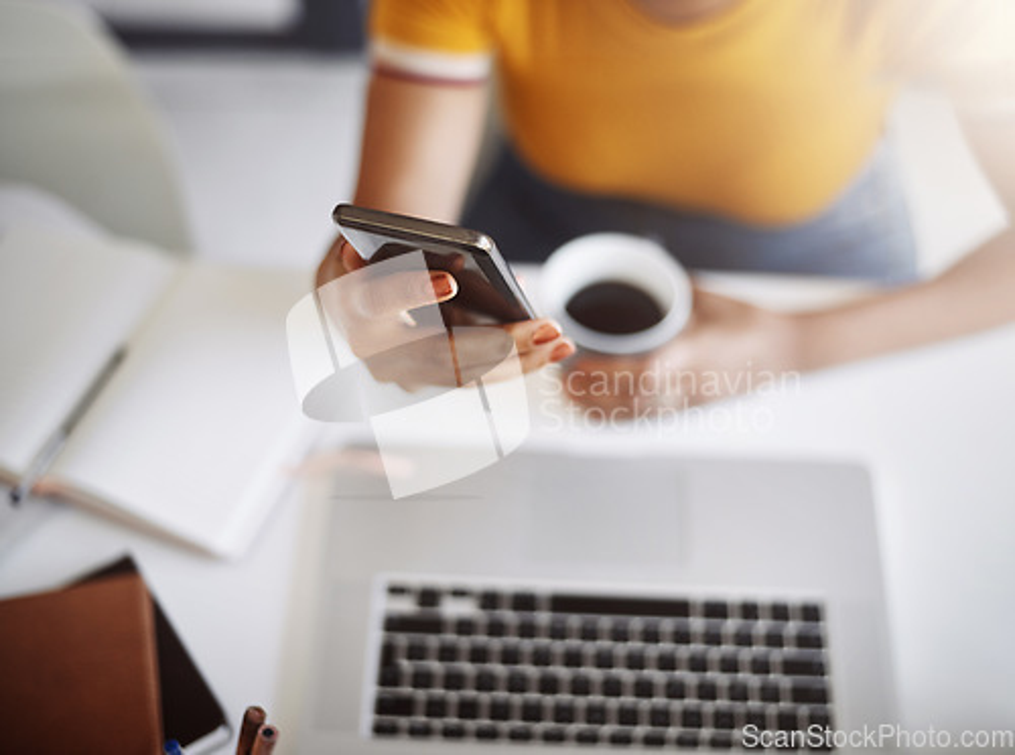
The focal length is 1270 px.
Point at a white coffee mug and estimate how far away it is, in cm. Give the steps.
Pixel: (622, 270)
Endpoints: (543, 272), (691, 303)
Span in the image = sqrt((691 - 543)**2 + (303 - 272)**2) = 151 px
Actual span ~ 8.7 cm
Distance = focal length * actual span / span in the image = 1270 * 8.7 / 151 = 73.2 cm
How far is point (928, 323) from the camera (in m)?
0.829
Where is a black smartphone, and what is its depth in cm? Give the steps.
Pixel: (441, 254)
Endpoints: (335, 208), (534, 313)
Span in the image = sqrt((534 - 335)**2 + (313 - 208)**2) = 225 px
Actual span ~ 10.2 cm
Distance = focal length * actual span / span in the image = 1270 * 10.2 / 225 = 57.6 cm
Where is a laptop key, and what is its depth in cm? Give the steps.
Pixel: (620, 605)
Endpoints: (551, 603), (689, 609)
Span in the image = sqrt((689 - 551)**2 + (609 - 603)**2) = 138 px
Actual span ~ 8.1 cm
Distance = focal length * actual span / span in the image = 1270 * 8.1 / 138 = 74.5 cm
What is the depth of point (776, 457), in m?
0.793
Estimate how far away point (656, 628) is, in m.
0.739
